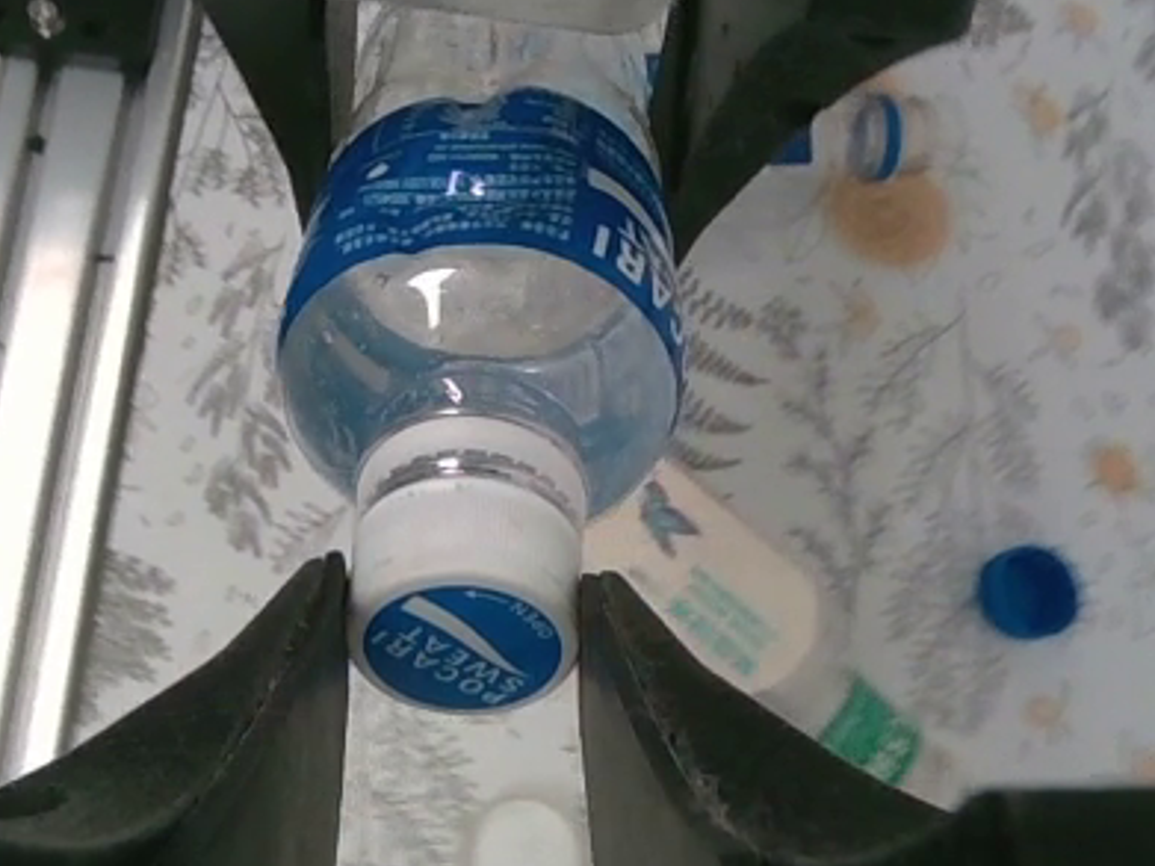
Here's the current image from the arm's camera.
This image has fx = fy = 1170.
(1) If a divider were set up midway between the bottle @ (480, 332) and the blue-topped cap @ (1029, 589), which compartment would the bottle @ (480, 332) end up in, from the camera's view: left or right?
Solution: Left
(2) If the picture were gradually cropped from its right side, which of the bottle @ (480, 332) or the blue-topped cap @ (1029, 589) would survive longer?
Solution: The bottle
(3) Suppose a leash fixed at the camera lets a toy go as far as the bottle @ (480, 332) at most. Could the toy get to the blue-topped cap @ (1029, 589)?
Solution: No
(4) Dragging both straight at the camera, does the bottle @ (480, 332) reach it after the blue-topped cap @ (1029, 589)?
Solution: No
